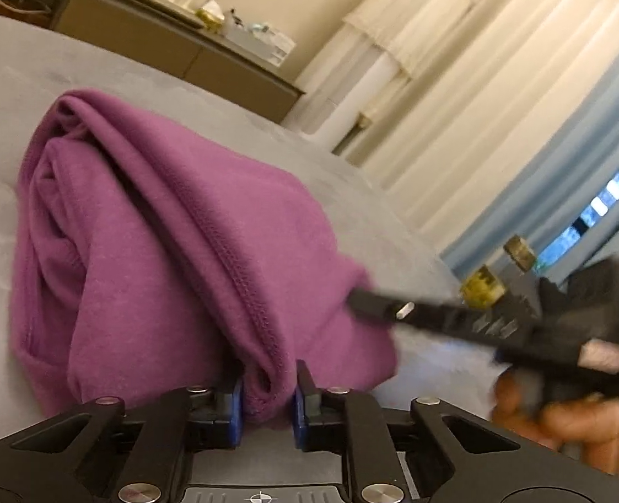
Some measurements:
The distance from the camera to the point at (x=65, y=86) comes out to 1ft.
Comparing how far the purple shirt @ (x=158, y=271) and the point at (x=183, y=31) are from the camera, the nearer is the purple shirt @ (x=158, y=271).
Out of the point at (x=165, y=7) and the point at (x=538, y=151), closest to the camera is the point at (x=165, y=7).
